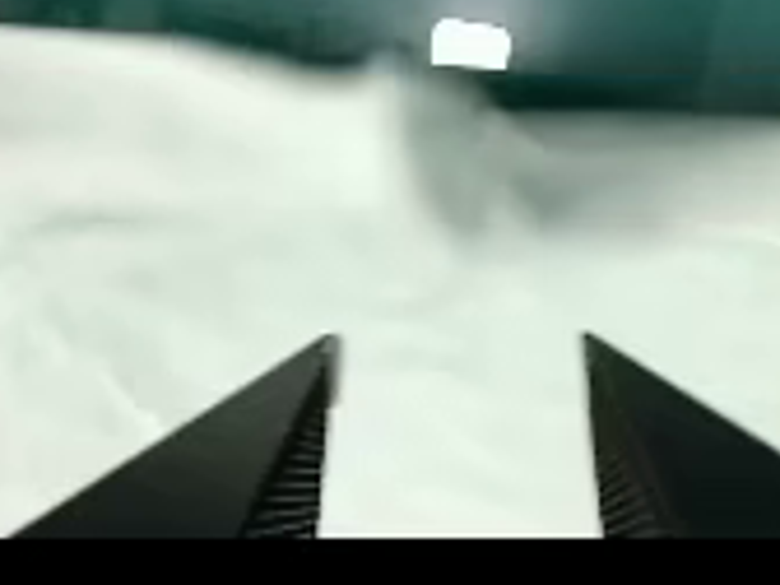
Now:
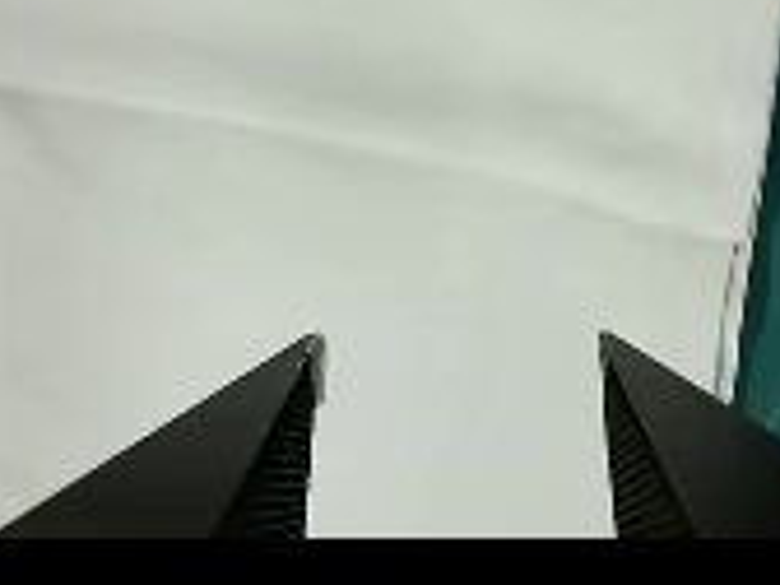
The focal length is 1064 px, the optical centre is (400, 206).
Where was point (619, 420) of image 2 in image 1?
on the gripper
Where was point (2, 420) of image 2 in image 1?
out of view
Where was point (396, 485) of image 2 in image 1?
out of view
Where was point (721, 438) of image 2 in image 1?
on the gripper
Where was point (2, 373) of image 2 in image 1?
out of view
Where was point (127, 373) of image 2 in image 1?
out of view
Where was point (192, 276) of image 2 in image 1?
out of view
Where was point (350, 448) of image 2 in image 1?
out of view
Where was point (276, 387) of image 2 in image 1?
on the gripper
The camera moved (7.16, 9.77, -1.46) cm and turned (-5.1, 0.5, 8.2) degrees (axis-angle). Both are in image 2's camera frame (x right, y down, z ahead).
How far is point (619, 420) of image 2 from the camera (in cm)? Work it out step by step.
Match in image 1: it moves with the camera, so can't triangulate
Depth ≈ 15.4 cm
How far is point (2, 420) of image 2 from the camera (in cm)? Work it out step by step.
Match in image 1: out of view, so can't triangulate
Depth ≈ 42.6 cm
